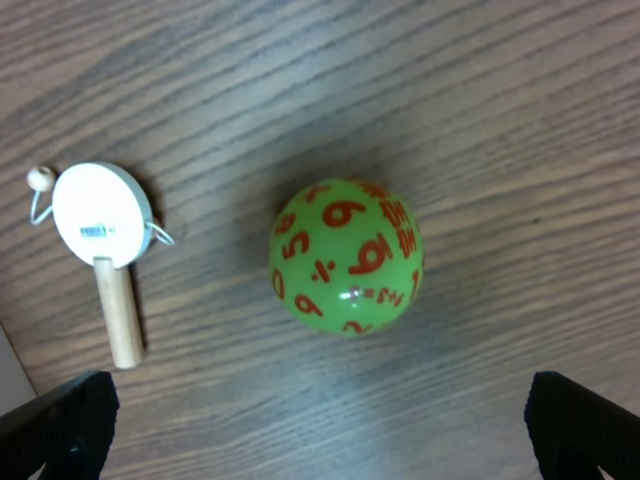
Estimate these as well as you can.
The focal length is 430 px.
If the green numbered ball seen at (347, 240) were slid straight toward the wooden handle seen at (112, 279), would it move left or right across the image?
Left.
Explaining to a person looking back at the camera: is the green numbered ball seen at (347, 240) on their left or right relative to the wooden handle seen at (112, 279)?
Left.
